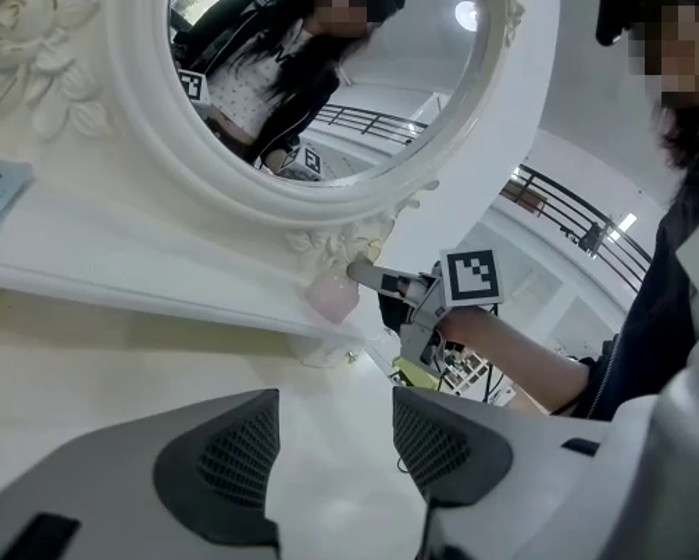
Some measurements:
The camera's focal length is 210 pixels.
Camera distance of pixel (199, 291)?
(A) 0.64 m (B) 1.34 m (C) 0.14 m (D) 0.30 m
C
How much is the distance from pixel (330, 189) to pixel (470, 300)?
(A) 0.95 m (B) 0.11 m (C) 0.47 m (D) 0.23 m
D
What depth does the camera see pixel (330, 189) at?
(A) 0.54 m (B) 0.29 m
B
